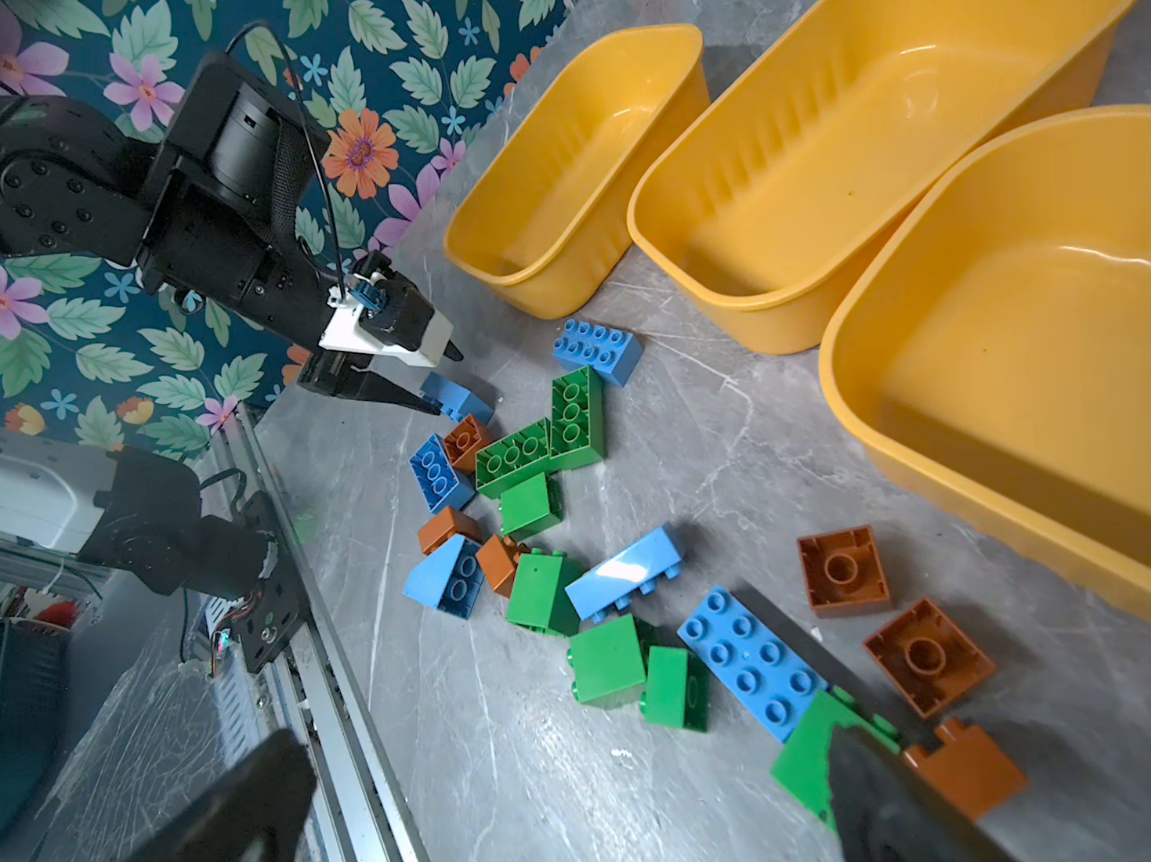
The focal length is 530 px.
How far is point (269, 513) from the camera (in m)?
0.556
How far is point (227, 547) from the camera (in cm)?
46.9
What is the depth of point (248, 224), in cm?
32.4
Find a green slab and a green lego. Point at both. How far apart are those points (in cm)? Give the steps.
Green slab: pixel (604, 654), depth: about 26.5 cm
Green lego: pixel (541, 611), depth: about 29.6 cm
Gap in the image plane: about 3.4 cm
Depth gap = 29.6 - 26.5 = 3.1 cm
Distance = sqrt(gap in the image plane^2 + depth gap^2) = sqrt(3.4^2 + 3.1^2) = 4.6 cm
